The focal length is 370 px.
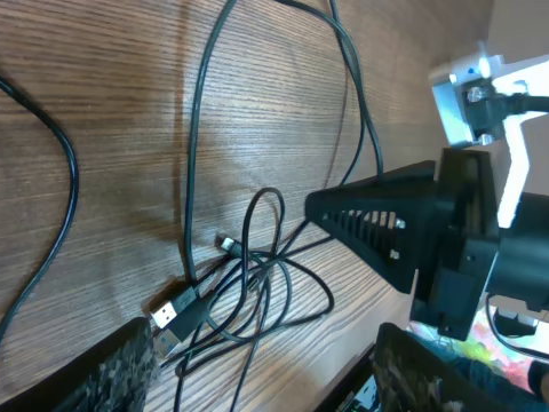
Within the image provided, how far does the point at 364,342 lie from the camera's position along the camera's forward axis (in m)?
0.55

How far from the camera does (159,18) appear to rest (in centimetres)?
18.2

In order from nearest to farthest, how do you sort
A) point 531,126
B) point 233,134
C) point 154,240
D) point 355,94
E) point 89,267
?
point 89,267 < point 154,240 < point 233,134 < point 355,94 < point 531,126

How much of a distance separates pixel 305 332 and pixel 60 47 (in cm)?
33.0

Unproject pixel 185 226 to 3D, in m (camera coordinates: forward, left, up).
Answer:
(0.222, 0.053, -0.012)

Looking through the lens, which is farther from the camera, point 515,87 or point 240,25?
point 240,25

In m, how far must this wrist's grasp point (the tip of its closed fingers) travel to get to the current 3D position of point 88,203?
0.12

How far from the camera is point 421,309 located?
0.613ft

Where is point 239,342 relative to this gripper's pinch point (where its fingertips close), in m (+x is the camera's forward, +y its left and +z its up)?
(0.200, 0.026, -0.075)

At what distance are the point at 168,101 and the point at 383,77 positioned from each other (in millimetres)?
280

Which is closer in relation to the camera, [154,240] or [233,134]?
[154,240]

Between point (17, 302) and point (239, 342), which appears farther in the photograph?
point (239, 342)

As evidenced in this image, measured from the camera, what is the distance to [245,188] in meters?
0.26

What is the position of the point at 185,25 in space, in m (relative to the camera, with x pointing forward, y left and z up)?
(0.194, 0.047, 0.095)

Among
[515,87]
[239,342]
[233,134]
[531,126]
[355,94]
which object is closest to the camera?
[515,87]

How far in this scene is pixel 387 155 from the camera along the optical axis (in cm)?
45.3

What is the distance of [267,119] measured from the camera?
0.859ft

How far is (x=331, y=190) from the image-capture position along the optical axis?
223 millimetres

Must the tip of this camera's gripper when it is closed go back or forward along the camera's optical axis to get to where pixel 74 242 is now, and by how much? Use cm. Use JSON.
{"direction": "forward", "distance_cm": 7.7}

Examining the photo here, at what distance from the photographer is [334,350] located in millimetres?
461

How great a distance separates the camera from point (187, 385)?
256 mm

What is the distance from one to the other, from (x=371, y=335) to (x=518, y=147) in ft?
1.52

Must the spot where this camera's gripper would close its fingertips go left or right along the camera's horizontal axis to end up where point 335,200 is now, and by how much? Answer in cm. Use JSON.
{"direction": "right", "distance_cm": 3.8}

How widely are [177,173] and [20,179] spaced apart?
79mm

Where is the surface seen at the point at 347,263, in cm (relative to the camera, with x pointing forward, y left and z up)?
(43.1, -8.4, -6.7)

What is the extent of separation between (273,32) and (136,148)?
0.419ft

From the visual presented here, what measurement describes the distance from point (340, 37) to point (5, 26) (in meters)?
0.25
